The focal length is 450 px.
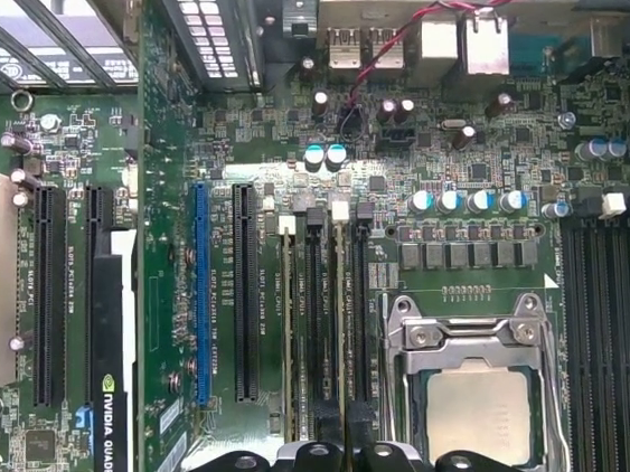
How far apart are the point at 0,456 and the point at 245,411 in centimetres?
10.3

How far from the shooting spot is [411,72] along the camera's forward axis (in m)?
0.187

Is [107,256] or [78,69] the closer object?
[107,256]

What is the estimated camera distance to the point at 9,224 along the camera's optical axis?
180mm

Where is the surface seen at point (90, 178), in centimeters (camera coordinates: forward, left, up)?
(19.1, 9.7, 2.5)

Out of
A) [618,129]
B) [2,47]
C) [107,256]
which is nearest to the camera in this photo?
[107,256]

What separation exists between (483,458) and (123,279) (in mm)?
105

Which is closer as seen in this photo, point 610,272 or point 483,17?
point 483,17

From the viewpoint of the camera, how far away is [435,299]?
0.192 metres

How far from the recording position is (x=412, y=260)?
0.189 meters

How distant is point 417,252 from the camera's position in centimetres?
19.2

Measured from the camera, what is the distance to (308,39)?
18.3cm

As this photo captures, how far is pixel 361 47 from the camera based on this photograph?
0.187 m

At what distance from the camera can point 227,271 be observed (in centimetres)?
18.9

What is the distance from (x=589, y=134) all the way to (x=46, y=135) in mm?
242

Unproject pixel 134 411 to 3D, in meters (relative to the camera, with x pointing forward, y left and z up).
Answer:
(0.117, 0.049, -0.047)

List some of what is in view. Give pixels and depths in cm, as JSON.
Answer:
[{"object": "CPU socket", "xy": [478, 405], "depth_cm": 18.2}]

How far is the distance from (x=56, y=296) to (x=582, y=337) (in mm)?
226
